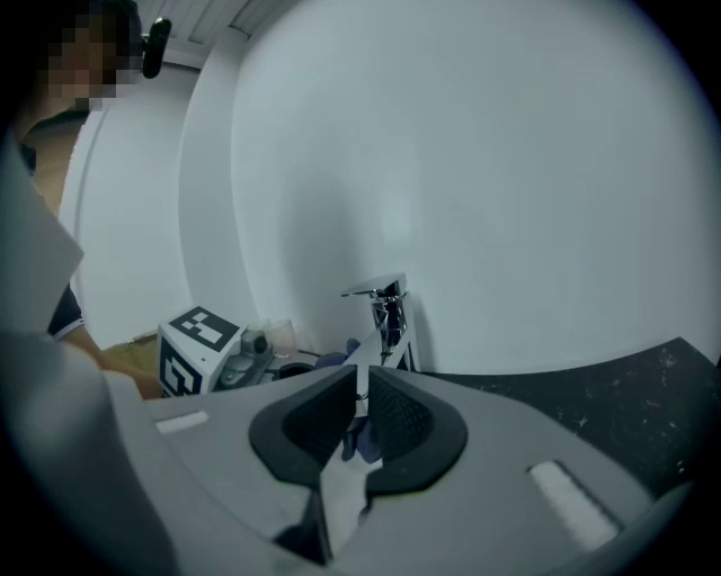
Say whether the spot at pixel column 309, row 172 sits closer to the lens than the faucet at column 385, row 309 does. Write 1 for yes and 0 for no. 0
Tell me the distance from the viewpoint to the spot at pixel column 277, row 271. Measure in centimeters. 42.5 cm.
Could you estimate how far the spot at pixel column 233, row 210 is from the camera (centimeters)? Roughly 49.9 cm from the viewpoint.
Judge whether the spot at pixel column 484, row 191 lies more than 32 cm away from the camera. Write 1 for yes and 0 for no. 0
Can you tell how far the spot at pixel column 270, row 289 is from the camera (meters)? It's roughly 0.462 m from the lens.
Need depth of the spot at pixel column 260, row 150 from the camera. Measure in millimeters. Roughly 373 mm from the viewpoint.
